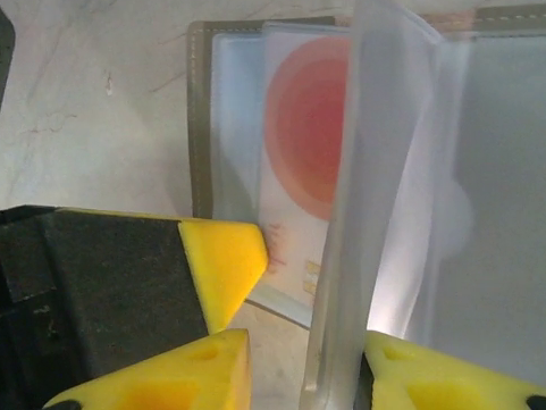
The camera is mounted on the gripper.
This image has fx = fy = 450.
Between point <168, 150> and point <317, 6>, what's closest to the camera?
Looking at point <168, 150> and point <317, 6>, what sits nearer the lens is point <317, 6>.
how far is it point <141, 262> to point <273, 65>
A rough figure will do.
A straight line from point <141, 262> to point <273, 65> would be 8cm long.
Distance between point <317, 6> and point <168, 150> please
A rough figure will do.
Going straight from point <317, 6> to point <168, 150> covers 9cm.
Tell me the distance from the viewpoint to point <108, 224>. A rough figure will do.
Along the camera's viewing axis, point <108, 224> is 12cm out.
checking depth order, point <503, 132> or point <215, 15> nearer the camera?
Of the two, point <503, 132> and point <215, 15>, the one nearest the camera is point <503, 132>.
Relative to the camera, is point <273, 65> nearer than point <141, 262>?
no
